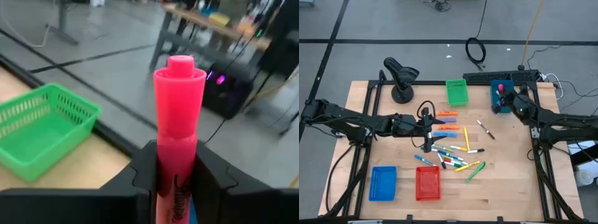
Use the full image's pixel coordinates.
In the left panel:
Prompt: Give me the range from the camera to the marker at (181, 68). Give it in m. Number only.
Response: 0.07

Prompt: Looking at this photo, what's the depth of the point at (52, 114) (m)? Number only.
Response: 0.37

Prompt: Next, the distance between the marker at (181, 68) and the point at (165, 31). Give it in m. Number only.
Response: 2.64

